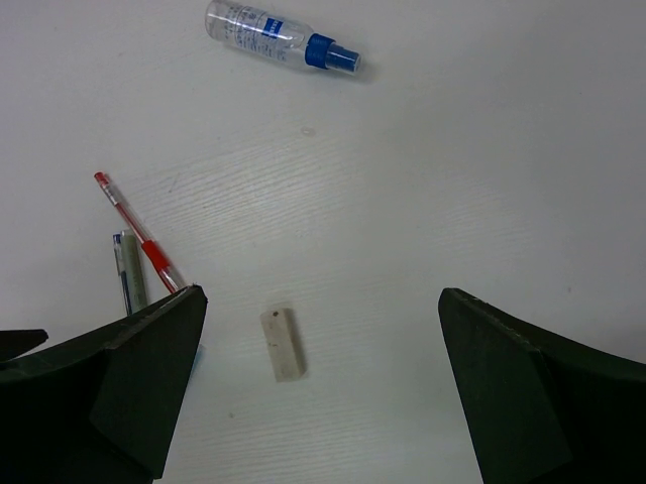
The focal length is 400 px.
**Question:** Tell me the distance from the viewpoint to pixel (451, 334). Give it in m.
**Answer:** 0.133m

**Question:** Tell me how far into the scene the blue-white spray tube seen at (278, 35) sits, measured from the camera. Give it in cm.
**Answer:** 29.5cm

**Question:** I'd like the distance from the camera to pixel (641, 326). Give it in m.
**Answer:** 0.253m

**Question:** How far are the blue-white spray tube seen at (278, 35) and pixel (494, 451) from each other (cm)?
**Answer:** 29.4cm

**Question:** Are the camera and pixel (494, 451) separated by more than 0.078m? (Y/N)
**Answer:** Y

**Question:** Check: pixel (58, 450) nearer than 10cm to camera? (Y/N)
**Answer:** Y

